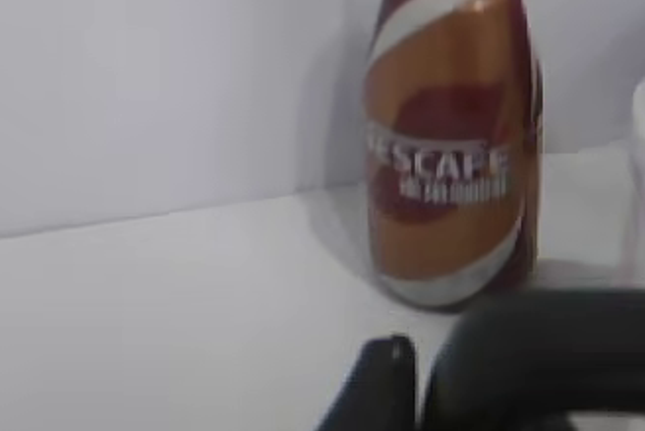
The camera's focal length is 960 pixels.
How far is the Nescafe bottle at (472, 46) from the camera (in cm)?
28.4
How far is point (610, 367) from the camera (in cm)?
8.8
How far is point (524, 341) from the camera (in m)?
0.092
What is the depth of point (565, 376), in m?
0.089
